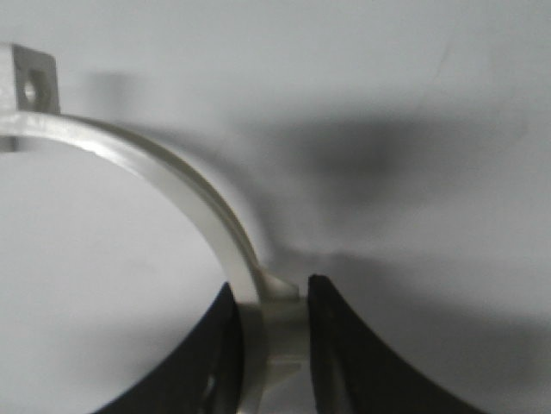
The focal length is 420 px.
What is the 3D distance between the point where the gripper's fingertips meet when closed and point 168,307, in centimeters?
4.6

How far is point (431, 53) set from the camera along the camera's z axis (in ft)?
0.48

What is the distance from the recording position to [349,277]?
6.01 inches

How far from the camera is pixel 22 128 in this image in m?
0.10

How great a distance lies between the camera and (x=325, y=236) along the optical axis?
15.2cm

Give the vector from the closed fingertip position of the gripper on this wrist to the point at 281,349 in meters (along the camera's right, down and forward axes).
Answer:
(-0.001, 0.006, -0.010)

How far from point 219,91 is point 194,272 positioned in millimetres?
62

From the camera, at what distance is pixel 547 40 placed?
0.15 metres

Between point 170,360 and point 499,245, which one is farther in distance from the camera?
point 499,245

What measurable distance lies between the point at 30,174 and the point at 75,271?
34 millimetres

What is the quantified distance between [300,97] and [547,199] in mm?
95

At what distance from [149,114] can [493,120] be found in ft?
0.39

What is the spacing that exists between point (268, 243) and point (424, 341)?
0.07m

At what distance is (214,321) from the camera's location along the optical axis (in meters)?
0.09

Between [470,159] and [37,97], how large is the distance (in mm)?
136

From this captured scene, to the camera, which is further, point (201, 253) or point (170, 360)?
point (201, 253)

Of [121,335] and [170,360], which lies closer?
[170,360]

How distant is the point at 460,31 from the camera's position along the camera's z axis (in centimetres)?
14.5

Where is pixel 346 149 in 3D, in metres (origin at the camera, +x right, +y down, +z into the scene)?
(0.026, -0.017, 0.149)

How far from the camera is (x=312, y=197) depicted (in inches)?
5.92

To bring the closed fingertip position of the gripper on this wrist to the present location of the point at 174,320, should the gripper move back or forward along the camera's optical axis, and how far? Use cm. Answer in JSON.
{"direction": "forward", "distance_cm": 2.7}

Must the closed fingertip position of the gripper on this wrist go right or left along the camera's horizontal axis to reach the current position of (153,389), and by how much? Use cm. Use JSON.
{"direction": "left", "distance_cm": 2.2}

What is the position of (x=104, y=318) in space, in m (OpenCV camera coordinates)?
(-0.056, 0.040, 0.142)

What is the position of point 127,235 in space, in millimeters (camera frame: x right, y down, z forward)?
(-47, 13, 139)

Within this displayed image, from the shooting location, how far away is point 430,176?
5.91 inches
